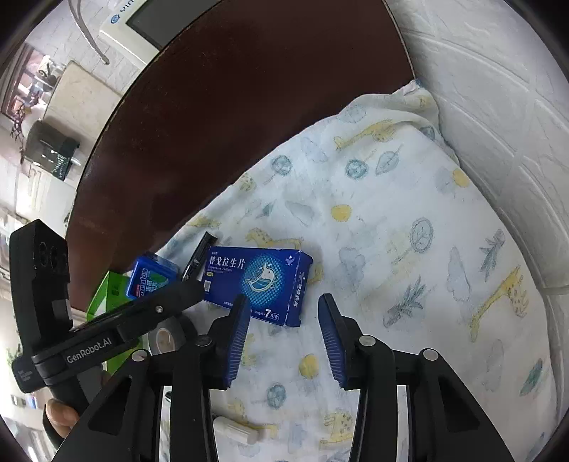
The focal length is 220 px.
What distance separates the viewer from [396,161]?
0.152 meters

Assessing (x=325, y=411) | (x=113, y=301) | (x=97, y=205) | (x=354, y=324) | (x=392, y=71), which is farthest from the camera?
(x=113, y=301)

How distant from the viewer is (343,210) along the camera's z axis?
0.545 feet

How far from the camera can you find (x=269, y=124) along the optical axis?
0.578ft

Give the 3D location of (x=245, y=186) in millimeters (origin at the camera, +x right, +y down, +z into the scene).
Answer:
(-38, -58, 217)

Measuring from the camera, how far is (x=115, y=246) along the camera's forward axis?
0.254m

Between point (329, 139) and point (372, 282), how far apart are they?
0.117 metres

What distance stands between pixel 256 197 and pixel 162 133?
115 mm

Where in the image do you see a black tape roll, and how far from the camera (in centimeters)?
(167, 334), 19.8 centimeters

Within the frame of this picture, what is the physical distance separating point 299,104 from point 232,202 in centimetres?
12.3

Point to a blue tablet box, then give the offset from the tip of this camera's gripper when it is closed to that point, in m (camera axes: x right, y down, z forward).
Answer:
(256, 281), offset (-0.021, -0.007, 0.037)

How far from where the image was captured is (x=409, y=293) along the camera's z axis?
0.118 m

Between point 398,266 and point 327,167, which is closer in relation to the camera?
point 398,266

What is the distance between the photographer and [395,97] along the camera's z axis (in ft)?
0.487

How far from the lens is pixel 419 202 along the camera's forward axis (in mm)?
132

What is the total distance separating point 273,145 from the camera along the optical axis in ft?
0.644

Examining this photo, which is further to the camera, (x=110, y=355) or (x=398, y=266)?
(x=398, y=266)

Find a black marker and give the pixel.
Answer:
[199,259]

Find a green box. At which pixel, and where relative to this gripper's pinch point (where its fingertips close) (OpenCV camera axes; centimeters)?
(110, 288), offset (-28.4, 3.8, 14.4)

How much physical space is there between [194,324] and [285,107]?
0.776 ft

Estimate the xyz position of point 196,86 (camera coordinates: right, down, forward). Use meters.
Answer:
(-0.069, -0.124, 0.132)
